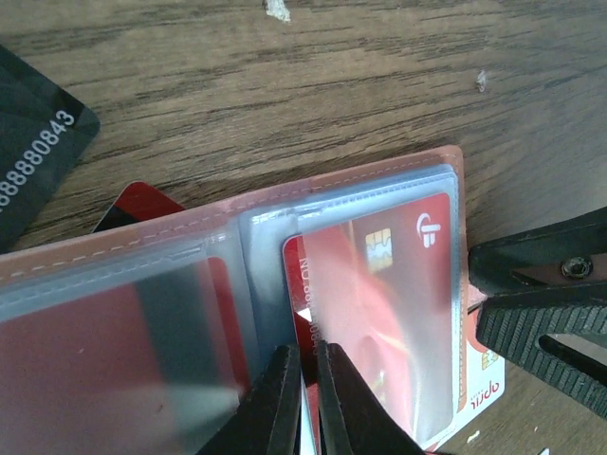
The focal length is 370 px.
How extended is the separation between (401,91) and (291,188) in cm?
4.5

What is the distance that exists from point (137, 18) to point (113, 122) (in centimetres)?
2.0

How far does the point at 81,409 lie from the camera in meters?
0.07

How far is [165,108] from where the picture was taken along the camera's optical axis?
7.6 centimetres

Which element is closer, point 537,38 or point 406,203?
point 406,203

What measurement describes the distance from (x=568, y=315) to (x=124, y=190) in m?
0.11

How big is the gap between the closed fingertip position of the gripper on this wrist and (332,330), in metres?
0.01

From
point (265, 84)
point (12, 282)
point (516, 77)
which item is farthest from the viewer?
point (516, 77)

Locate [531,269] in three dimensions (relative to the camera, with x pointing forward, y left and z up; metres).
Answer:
(0.132, -0.080, -0.014)

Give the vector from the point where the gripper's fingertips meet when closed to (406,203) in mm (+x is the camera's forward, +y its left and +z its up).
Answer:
(7, -26, 42)

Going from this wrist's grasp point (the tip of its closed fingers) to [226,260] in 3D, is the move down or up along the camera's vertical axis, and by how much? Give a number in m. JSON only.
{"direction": "up", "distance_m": 0.028}

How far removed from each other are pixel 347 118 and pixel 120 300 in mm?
69

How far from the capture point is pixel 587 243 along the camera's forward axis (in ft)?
0.38

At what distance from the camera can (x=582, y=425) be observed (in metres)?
0.24

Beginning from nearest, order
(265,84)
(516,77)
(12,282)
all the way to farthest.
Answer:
(12,282) < (265,84) < (516,77)

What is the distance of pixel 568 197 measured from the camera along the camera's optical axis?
16.8 cm

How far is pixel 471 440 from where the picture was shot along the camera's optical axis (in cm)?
16.7

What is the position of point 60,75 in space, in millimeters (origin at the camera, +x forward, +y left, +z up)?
(66, 44, 28)

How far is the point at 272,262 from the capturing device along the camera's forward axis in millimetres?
85

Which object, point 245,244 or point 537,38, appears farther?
point 537,38

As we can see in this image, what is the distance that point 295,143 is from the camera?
3.63 inches

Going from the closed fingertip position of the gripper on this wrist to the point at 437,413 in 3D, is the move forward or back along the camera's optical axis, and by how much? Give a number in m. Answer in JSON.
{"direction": "forward", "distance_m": 0.031}

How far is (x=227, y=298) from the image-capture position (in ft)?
0.27

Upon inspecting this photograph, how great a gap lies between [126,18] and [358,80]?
56 mm

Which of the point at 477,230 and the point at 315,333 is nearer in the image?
the point at 315,333

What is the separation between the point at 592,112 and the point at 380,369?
5.98 inches

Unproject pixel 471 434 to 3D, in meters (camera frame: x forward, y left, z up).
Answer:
(0.166, -0.074, -0.092)
